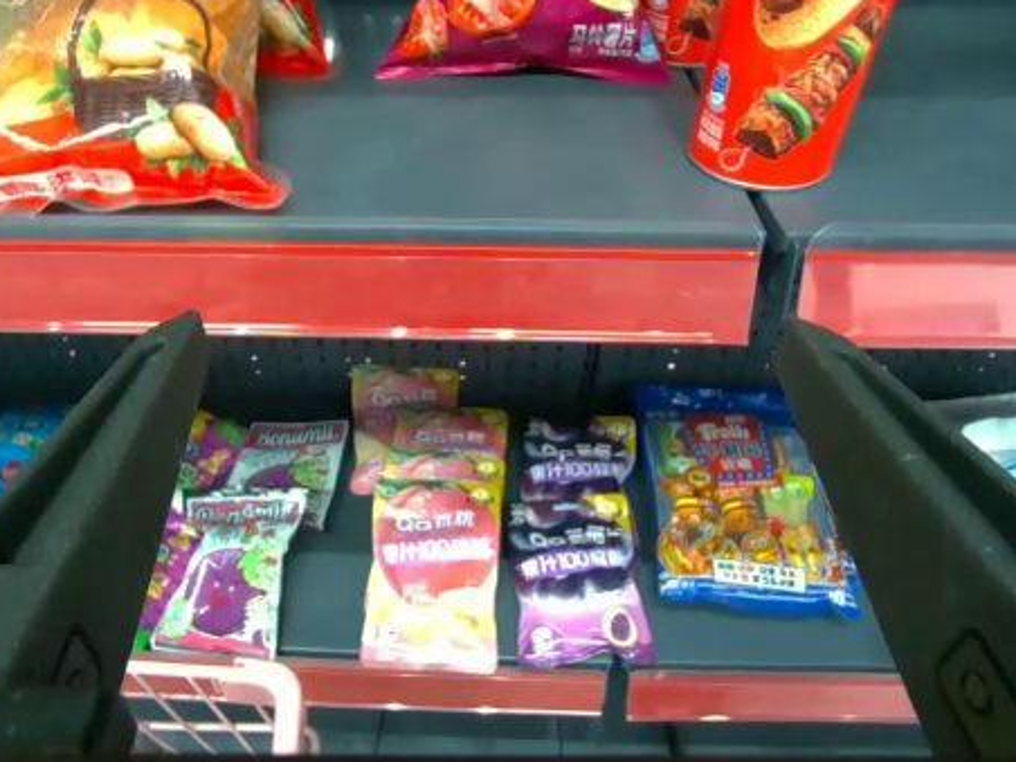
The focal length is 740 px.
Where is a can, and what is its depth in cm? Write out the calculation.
Location: (810, 3)
Endpoints: (716, 42), (863, 82)
Apparent size = √((863 - 716)² + (82 - 42)²) = 152 px
Physical size ≈ 6.2 cm
Depth = focal length × physical size / apparent size = 740 × 6.2 / 152 = 30.2 cm
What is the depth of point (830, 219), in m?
0.311
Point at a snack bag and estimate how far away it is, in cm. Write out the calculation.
Location: (511, 12)
Endpoints: (411, 16), (644, 20)
Apparent size = √((644 - 411)² + (20 - 16)²) = 233 px
Physical size ≈ 13.0 cm
Depth = focal length × physical size / apparent size = 740 × 13.0 / 233 = 41.3 cm
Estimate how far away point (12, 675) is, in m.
0.065
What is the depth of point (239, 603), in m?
0.607
